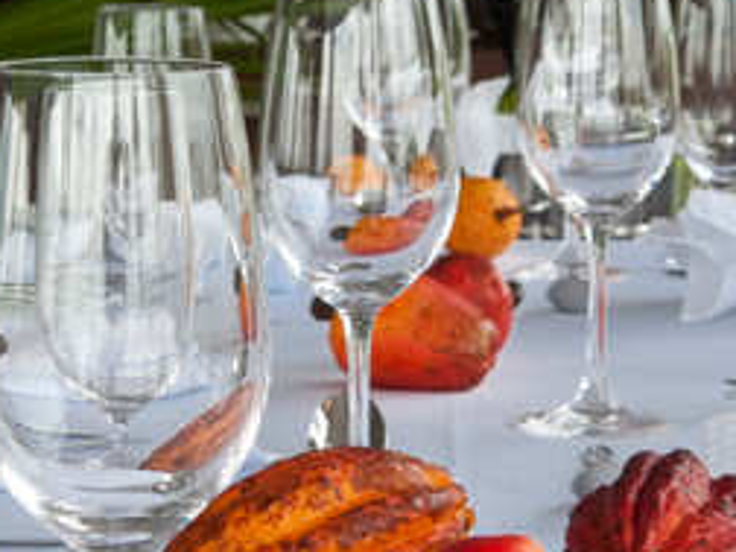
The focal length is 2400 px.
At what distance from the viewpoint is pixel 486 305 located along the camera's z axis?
51.5 inches

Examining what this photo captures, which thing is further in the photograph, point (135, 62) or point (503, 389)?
point (503, 389)

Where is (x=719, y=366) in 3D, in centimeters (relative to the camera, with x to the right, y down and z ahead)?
(20, 5, 138)

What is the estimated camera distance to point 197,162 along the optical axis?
0.62 meters

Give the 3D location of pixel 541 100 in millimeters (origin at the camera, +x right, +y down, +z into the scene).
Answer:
(91, -92, 1262)

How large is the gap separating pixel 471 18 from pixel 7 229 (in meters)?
2.56

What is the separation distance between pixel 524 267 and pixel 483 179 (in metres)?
0.15

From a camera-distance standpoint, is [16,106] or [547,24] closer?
[16,106]

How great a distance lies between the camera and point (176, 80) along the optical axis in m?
0.62

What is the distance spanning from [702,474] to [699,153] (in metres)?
0.71

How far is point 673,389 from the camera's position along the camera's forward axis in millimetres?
1313

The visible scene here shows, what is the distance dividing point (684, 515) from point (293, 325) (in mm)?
698

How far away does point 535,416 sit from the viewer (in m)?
1.23

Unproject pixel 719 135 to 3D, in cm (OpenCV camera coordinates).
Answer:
(22, -9, 150)

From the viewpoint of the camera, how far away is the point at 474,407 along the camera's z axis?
4.16 ft

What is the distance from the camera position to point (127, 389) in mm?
632

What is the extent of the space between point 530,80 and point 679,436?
0.21 m

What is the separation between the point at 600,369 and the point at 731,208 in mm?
361

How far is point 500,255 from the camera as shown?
172 centimetres

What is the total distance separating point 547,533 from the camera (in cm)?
101

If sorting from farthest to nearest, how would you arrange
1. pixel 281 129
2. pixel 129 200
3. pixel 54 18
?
pixel 54 18 → pixel 281 129 → pixel 129 200

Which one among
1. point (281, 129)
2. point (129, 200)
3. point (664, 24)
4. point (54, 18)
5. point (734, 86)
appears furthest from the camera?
point (54, 18)

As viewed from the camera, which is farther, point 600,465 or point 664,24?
point 664,24
